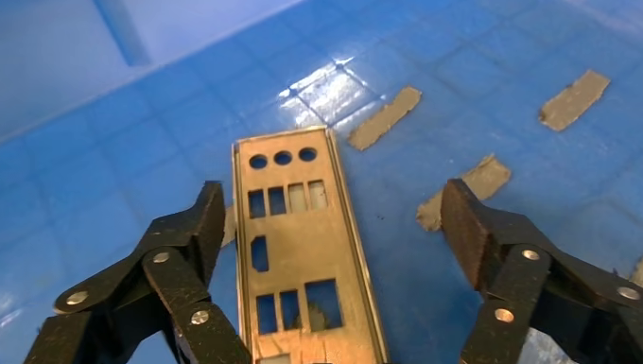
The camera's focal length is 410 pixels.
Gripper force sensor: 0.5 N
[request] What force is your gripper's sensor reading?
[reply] The gripper force sensor is reading 0.5 N.
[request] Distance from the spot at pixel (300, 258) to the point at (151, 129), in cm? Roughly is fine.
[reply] about 10 centimeters
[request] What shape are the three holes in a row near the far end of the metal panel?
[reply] Round
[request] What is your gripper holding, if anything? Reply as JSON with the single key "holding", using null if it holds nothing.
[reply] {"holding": null}
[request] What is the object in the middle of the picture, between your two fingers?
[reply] A metal plate with cutouts
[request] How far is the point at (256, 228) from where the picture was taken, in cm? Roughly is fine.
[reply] about 16 centimeters
